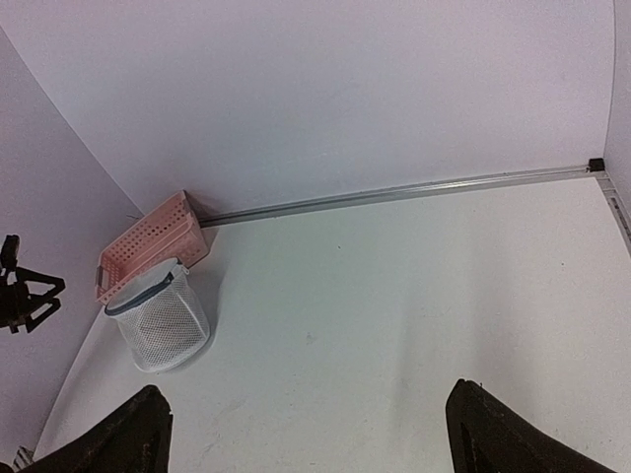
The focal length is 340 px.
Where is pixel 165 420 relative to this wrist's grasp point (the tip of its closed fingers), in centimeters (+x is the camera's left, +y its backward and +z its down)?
(4.9, -0.2, 1.1)

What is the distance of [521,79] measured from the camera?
0.41 meters

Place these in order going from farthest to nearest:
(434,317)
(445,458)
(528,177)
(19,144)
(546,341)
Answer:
(19,144) > (528,177) > (434,317) > (546,341) > (445,458)

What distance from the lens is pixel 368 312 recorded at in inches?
18.24

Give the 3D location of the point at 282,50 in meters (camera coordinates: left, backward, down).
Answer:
(0.043, -0.492, -0.303)

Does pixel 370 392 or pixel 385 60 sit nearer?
pixel 370 392

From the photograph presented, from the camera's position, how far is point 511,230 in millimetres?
446

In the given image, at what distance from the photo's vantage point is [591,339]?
11.50 inches

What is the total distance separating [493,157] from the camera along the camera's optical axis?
20.92 inches

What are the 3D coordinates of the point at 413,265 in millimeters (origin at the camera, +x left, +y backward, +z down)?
(-154, -484, 42)

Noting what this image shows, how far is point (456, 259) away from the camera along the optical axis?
458 mm

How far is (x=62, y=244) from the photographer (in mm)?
706

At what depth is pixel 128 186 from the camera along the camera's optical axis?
0.87 m

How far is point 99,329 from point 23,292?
433mm

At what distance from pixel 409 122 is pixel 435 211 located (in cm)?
15.6

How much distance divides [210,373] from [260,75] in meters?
0.51

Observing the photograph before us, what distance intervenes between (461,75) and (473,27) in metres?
0.08

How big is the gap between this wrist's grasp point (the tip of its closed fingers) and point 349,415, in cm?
32.7

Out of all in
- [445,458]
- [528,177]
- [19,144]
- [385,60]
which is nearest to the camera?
[445,458]

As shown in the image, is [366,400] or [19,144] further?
[19,144]

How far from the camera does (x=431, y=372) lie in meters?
0.37

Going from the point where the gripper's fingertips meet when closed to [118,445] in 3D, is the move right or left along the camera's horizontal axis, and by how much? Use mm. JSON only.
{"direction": "left", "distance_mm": 49}

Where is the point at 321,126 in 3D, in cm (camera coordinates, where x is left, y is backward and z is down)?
(-2.3, -58.8, -19.9)

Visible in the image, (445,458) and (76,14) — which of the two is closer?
(445,458)

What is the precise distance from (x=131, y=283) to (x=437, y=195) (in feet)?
1.90

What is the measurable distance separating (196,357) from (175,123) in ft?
1.56

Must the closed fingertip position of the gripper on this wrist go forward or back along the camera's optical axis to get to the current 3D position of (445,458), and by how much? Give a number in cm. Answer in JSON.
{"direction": "forward", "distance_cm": 19.6}
